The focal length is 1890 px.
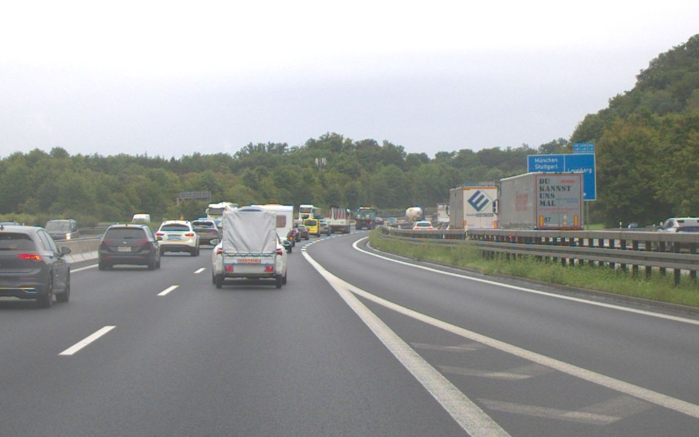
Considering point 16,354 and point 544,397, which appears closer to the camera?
point 544,397

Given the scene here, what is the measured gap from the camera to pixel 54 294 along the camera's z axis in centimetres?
3213

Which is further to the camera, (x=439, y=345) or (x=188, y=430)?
(x=439, y=345)

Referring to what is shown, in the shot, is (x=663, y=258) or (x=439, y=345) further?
(x=663, y=258)

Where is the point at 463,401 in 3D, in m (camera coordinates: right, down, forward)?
(0.97, 1.55, 16.13)

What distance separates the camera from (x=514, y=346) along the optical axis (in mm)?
23421

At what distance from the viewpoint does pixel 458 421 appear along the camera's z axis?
48.1 feet

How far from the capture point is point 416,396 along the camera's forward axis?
16.5 metres

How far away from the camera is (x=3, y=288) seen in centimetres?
3187

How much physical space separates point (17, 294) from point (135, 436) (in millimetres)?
18853

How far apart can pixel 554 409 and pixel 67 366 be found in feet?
20.2

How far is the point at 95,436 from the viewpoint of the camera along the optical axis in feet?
44.0

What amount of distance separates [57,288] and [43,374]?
13.6 meters

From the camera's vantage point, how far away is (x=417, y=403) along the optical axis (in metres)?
15.9

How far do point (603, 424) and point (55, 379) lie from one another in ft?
19.2

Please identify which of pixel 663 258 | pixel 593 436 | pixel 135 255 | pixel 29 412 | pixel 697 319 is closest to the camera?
pixel 593 436

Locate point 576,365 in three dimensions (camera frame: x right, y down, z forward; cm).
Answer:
(243, 156, 2032)

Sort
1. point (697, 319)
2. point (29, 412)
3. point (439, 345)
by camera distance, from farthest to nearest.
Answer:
point (697, 319), point (439, 345), point (29, 412)

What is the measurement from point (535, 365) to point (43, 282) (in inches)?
536

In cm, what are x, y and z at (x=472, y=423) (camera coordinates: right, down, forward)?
(94, 155, 1449)

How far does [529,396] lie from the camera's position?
1659 centimetres

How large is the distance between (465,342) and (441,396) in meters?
7.76

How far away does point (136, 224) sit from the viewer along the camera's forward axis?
59199 millimetres
